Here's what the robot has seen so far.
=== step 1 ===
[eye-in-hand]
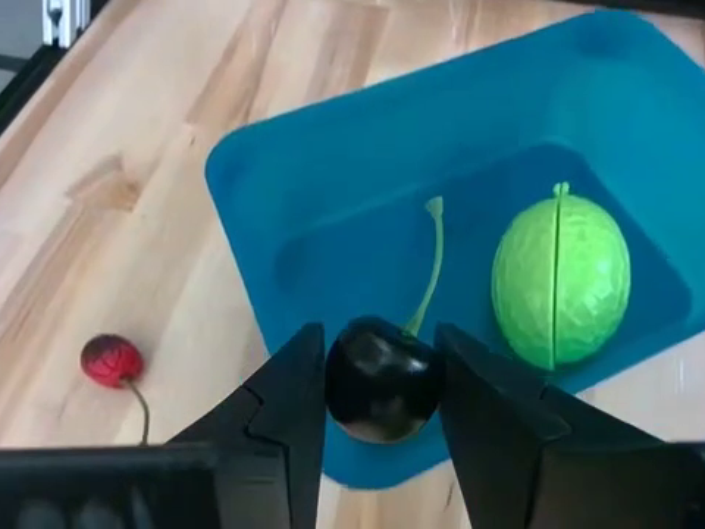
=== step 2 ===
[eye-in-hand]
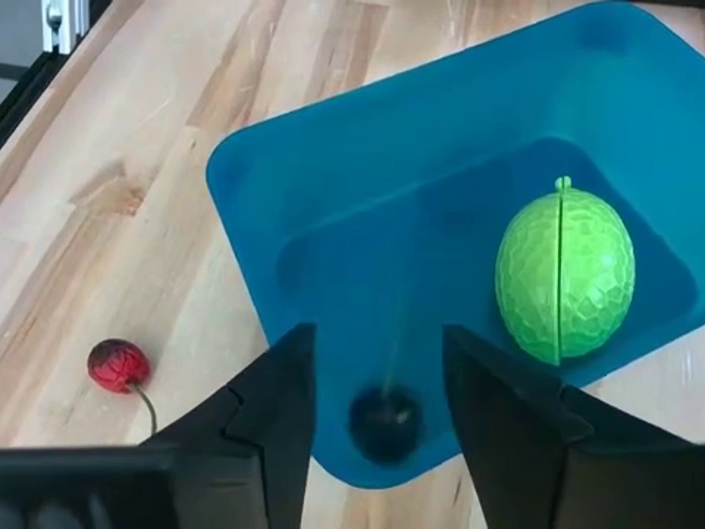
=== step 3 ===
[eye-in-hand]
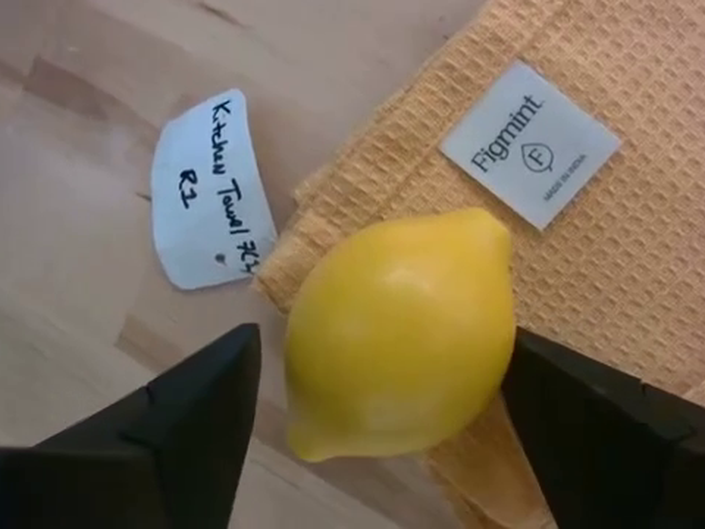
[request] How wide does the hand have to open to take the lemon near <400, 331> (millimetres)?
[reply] Around 44 mm.
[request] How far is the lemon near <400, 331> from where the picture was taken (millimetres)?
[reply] Around 84 mm.
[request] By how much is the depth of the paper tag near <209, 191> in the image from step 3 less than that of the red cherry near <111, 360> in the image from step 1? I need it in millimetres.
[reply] 60 mm.
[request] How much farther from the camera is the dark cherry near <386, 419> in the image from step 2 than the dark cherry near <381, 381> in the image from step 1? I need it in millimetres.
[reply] 91 mm.
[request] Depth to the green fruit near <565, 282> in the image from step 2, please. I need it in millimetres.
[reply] Around 162 mm.
